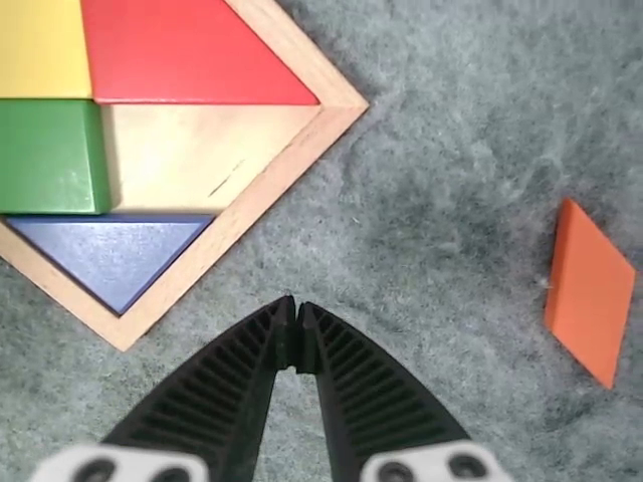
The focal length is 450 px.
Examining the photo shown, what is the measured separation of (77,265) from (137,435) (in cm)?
9.3

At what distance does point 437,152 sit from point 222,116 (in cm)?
7.1

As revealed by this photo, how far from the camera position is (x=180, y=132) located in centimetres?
14.8

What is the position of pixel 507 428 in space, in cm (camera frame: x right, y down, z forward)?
(7.0, 7.4, 18.0)

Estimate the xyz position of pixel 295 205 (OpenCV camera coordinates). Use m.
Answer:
(-0.013, -0.013, 0.156)

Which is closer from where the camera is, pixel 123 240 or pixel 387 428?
pixel 387 428

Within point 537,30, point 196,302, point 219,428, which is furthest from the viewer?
point 196,302

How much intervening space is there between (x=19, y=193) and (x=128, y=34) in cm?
6.1

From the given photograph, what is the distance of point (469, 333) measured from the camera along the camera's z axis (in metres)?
0.169

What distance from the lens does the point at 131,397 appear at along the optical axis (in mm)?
176

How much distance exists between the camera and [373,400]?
0.092 metres

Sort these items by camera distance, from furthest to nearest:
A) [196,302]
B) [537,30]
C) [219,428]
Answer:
[196,302] → [537,30] → [219,428]

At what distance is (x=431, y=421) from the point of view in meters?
0.086

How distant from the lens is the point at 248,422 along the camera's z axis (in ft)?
0.293

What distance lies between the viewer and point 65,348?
0.171 meters

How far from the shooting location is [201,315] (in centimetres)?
16.7

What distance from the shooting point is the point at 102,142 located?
0.484 ft

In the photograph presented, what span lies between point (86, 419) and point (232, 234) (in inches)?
3.95

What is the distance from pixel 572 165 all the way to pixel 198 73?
0.123 meters

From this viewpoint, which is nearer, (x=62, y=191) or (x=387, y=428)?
(x=387, y=428)

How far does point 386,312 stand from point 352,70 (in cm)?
8.5

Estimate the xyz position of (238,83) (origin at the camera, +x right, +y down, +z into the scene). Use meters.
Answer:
(-0.028, -0.048, 0.137)

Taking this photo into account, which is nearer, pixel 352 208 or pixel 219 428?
pixel 219 428
